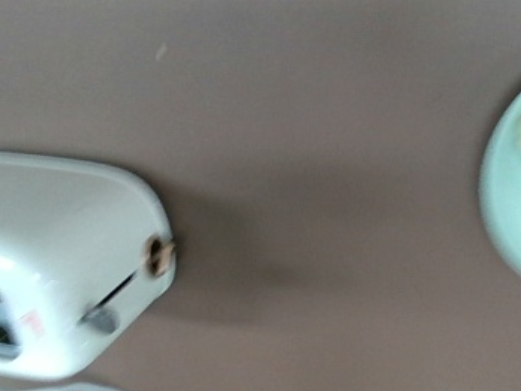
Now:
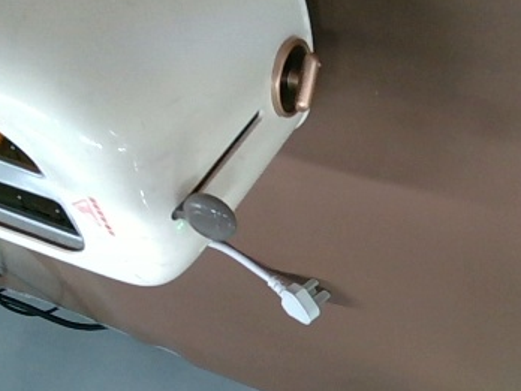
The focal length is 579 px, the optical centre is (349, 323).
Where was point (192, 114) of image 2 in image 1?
[94, 266]
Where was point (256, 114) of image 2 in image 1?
[134, 272]
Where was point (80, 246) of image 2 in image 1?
[18, 353]
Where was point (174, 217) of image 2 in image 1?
[80, 323]
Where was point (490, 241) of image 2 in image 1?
[299, 357]
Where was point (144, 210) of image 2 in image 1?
[64, 315]
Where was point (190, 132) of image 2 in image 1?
[92, 275]
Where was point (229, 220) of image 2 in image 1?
[113, 319]
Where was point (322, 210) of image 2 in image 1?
[188, 353]
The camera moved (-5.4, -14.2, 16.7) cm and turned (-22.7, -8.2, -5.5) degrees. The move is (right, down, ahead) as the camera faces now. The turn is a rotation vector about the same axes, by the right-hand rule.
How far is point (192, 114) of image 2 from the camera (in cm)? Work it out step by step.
Match in image 1: (94, 266)
Lens distortion: small
Corrected for the turn = (94, 266) rotated by (22.7, 8.2, 5.5) degrees = (180, -2)
Parallax in y = -2 - 114 = -116 px
Pixels from centre = -2 - 323 = -325 px
Depth = (focal length * move down - pixels from centre * move ahead) / parallax = (579 * (-14.2) - (-325) * 16.7) / (-116) = (-8221.8 - (-5427.5)) / (-116) = -2794.3 / (-116) = 24.1 cm
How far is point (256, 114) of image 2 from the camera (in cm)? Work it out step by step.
Match in image 1: (134, 272)
Lens distortion: small
Corrected for the turn = (134, 272) rotated by (22.7, 8.2, 5.5) degrees = (222, 7)
Parallax in y = 7 - 114 = -107 px
Pixels from centre = 7 - 323 = -316 px
Depth = (focal length * move down - pixels from centre * move ahead) / parallax = (579 * (-14.2) - (-316) * 16.7) / (-107) = (-8221.8 - (-5277.2)) / (-107) = -2944.6 / (-107) = 27.5 cm
